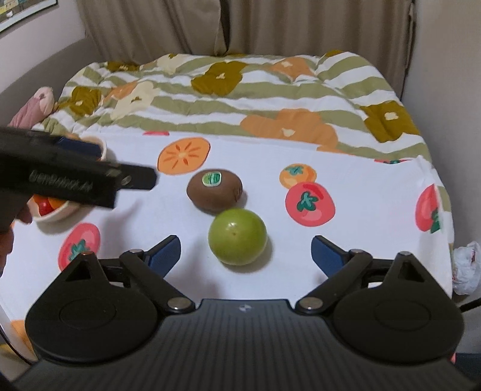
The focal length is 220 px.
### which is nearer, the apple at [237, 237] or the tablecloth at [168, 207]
the apple

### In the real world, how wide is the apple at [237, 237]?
0.053 metres

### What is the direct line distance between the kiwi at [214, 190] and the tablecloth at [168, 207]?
0.075 metres

